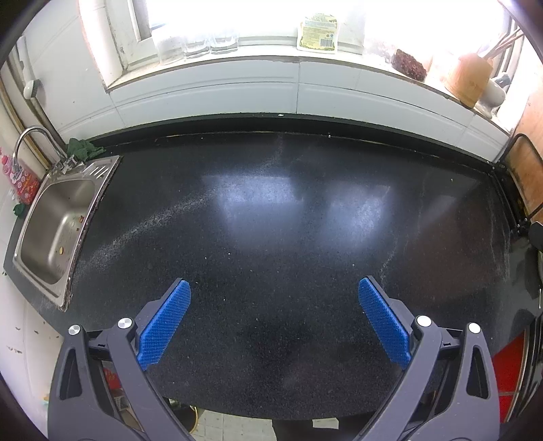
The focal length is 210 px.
**Question:** Estimate depth: the spot at column 339, row 294. No need to be exact. Don't use digits.
**Answer:** Twenty-six centimetres

**Question:** Give me the depth of the spot at column 402, row 265. No need to be exact. Don't use digits.
**Answer:** Twenty-seven centimetres

**Question:** how far away is the spot at column 406, row 183 from the camera in this shot
No need to be exact. Don't use digits.
**Answer:** Thirty-five centimetres

**Question:** Please give distance of the spot at column 244, row 168 from the spot at column 339, row 294. No need to be exact. Don't use digits.
**Answer:** Twenty-six centimetres

**Question:** Let me check the distance from the spot at column 153, row 375 to the spot at column 402, row 265. No need to be exact. Don't use digits.
**Answer:** Forty-one centimetres

**Question:** Camera distance of the spot at column 153, row 375? No need to be exact. Don't use digits.
**Answer:** Twenty centimetres

**Question:** What's the z-distance of the spot at column 244, row 168 from the camera? No need to be exact. Don't use digits.
**Answer:** Thirty-seven centimetres

